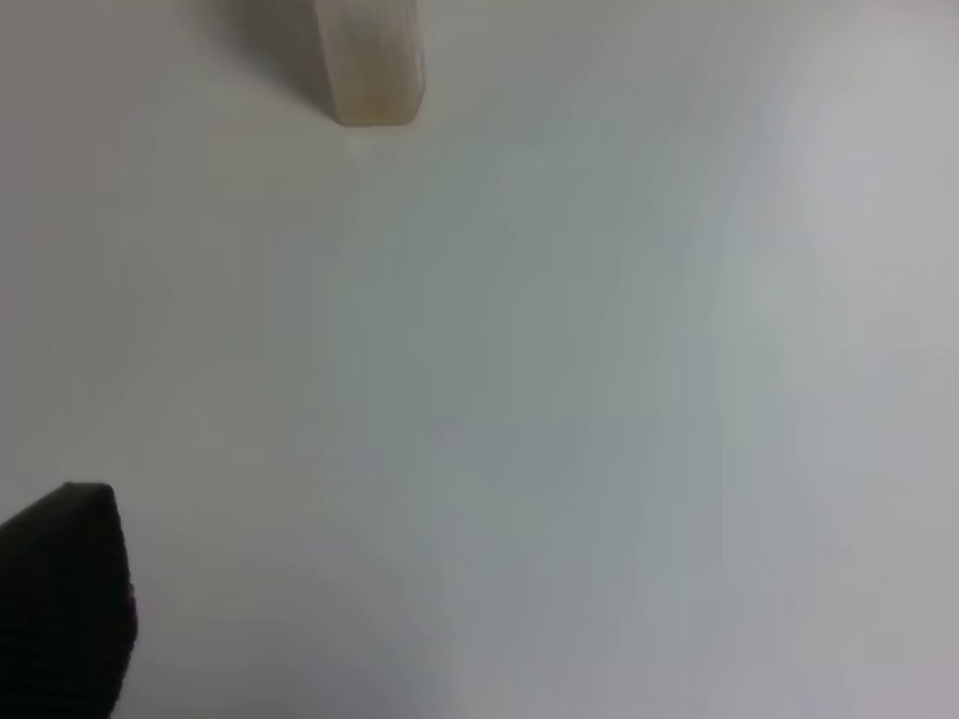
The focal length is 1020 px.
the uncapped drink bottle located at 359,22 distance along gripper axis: 0.37 m
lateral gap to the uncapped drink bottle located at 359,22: 0.08 m to the left
